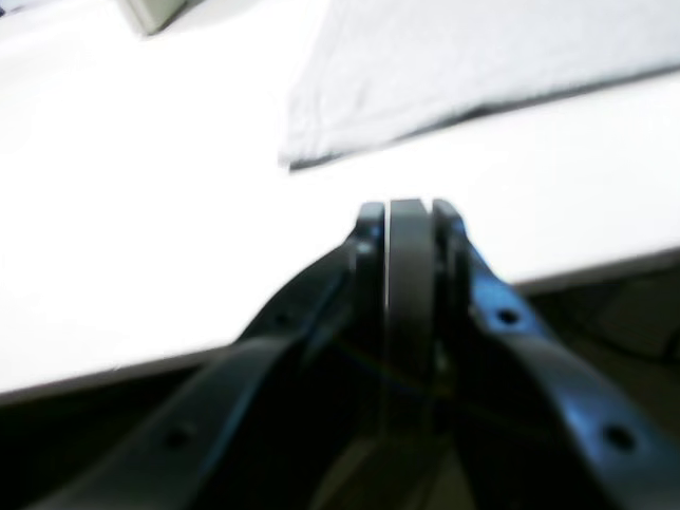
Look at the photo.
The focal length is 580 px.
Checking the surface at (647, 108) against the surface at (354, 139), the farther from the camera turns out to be the surface at (354, 139).
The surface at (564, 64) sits 27 cm from the camera.
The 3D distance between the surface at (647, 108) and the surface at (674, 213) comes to 6 cm.
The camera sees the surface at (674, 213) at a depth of 19 cm.
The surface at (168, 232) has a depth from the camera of 29 cm.
